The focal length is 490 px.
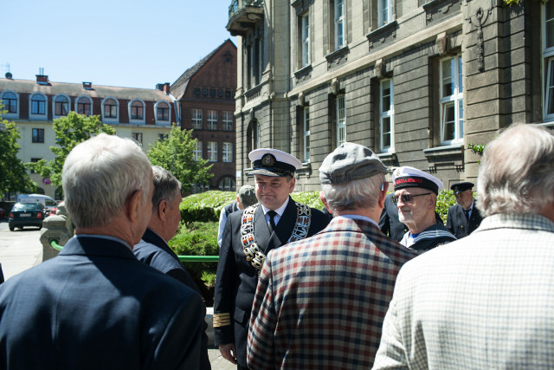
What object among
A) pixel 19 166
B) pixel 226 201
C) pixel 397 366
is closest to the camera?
pixel 397 366

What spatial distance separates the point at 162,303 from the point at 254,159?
257 cm

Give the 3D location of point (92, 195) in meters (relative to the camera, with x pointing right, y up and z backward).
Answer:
(-0.63, -0.04, -1.66)

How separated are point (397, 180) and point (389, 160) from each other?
12.7m

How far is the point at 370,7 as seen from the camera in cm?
1731

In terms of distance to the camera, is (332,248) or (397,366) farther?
(332,248)

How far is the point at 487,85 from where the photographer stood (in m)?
11.8

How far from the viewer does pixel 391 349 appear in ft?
5.28

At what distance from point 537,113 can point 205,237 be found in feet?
27.2

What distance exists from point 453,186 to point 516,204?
7.39 m

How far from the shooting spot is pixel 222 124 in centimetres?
6325

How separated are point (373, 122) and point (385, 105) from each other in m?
0.74

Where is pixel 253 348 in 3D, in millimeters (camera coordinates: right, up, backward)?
(-111, -764, -2271)

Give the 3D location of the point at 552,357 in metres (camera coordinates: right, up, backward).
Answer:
(0.73, -0.45, -1.28)

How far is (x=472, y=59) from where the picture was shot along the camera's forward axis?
12.2 metres

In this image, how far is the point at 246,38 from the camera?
30.6 m

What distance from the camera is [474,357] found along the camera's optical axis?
1399 millimetres

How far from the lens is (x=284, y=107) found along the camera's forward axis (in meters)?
25.5

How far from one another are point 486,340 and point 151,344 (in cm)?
99

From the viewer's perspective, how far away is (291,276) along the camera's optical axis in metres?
2.17

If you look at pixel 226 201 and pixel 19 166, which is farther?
pixel 19 166

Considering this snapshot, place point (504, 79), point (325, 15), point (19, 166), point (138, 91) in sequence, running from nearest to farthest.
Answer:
point (504, 79) < point (325, 15) < point (19, 166) < point (138, 91)
